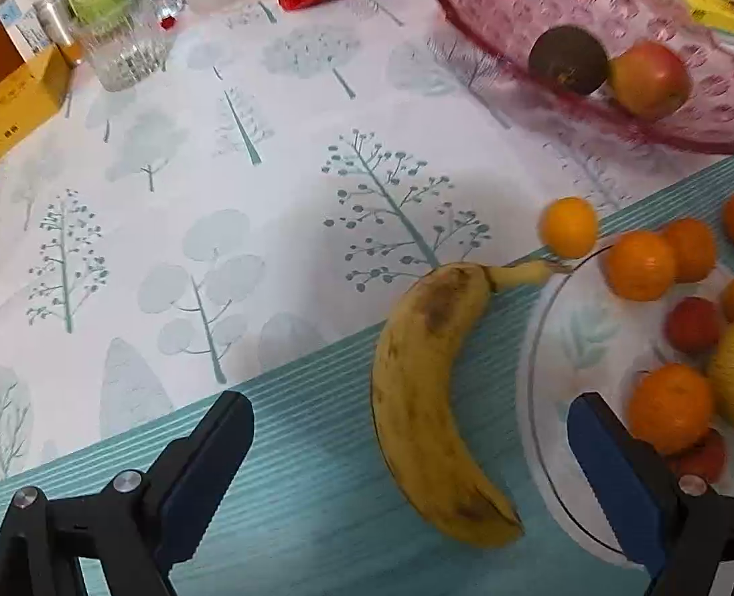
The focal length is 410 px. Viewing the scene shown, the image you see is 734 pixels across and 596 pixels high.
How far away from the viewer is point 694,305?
0.564ft

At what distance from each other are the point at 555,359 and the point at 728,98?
26.8cm

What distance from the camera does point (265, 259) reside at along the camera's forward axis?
227 mm

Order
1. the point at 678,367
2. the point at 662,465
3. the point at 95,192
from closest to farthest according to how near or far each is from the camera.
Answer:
the point at 662,465
the point at 678,367
the point at 95,192

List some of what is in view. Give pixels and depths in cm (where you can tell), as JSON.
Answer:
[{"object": "glass", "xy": [122, 41]}, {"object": "white plate", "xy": [568, 340], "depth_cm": 19.7}, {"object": "banana", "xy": [435, 399], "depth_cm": 16.4}, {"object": "yellow box", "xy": [6, 119]}]

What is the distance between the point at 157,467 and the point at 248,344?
131 mm

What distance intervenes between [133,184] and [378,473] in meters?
0.252

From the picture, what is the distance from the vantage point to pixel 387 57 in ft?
0.955

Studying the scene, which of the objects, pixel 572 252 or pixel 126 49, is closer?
pixel 572 252

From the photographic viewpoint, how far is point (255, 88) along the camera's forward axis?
0.287 m

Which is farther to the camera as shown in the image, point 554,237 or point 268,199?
point 268,199

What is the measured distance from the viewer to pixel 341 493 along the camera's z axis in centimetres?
17.8

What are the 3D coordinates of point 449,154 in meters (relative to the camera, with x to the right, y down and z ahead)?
(0.052, -0.092, 0.247)

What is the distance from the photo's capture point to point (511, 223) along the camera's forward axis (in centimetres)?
22.5

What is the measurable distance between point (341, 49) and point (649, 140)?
9.87 inches

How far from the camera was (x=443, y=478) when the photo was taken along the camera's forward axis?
0.152 metres

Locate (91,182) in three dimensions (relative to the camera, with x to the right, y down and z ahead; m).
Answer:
(-0.223, -0.089, 0.266)

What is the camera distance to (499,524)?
0.477 ft
